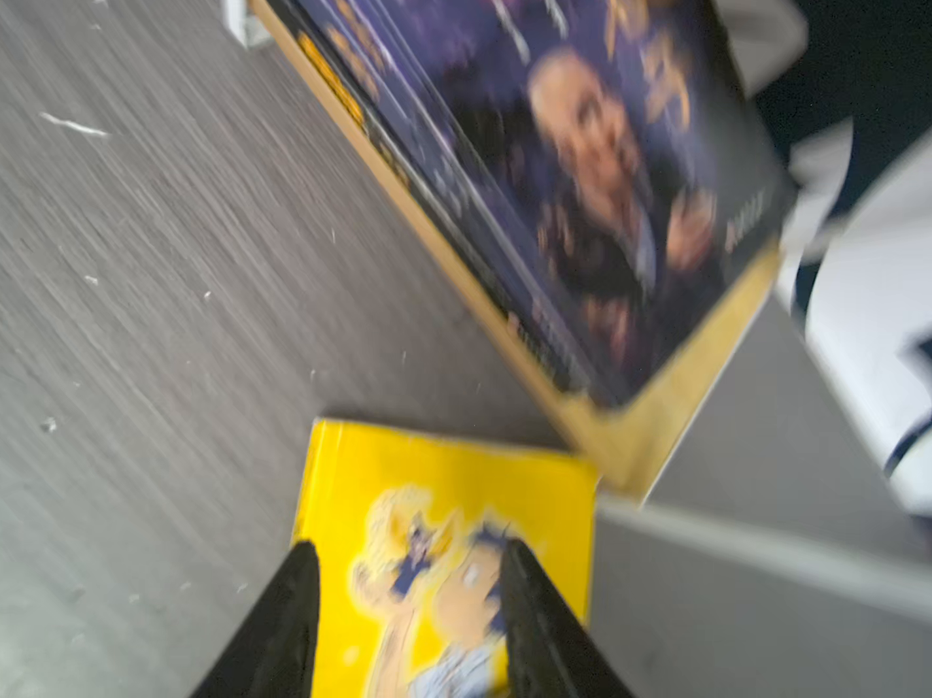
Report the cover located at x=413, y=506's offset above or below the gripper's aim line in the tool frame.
2.8 inches down.
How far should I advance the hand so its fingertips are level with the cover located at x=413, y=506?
Approx. 3.0 inches.
